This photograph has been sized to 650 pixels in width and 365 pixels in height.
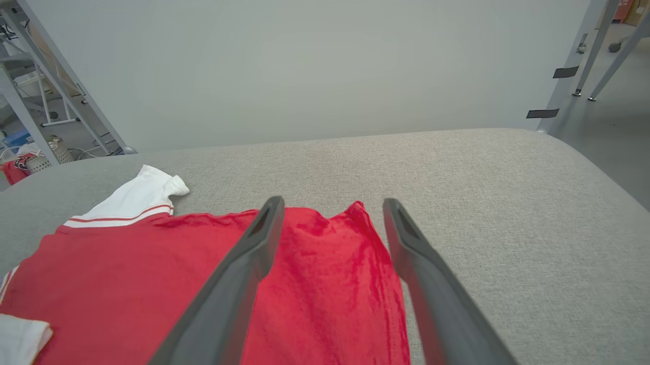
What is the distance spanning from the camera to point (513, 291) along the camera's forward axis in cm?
20.0

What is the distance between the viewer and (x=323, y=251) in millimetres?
230

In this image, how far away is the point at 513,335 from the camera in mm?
177

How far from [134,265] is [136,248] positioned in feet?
0.081

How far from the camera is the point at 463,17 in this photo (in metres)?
0.455

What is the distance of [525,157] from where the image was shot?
0.332m

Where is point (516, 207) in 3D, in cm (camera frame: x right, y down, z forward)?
(21.0, 2.8, 26.6)

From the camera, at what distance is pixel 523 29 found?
45.3cm

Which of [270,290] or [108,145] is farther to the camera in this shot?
[108,145]

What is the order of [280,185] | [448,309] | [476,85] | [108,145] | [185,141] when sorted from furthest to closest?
[108,145] → [185,141] → [476,85] → [280,185] → [448,309]

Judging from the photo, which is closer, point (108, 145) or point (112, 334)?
point (112, 334)

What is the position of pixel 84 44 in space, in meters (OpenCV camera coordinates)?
(-0.589, -0.337, 0.579)

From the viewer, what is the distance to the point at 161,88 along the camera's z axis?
2.084ft

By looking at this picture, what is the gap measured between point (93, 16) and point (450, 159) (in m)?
0.800

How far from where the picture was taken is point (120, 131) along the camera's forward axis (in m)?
0.753

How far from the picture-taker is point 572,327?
0.175m

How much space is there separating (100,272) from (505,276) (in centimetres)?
40.2

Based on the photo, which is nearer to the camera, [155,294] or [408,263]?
[408,263]

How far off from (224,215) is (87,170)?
38.5 centimetres

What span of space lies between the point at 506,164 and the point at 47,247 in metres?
0.606

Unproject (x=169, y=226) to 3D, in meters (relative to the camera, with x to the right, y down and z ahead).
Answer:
(-0.186, 0.054, 0.297)

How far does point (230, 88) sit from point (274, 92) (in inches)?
4.43

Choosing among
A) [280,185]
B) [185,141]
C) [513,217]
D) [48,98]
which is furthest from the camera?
[48,98]
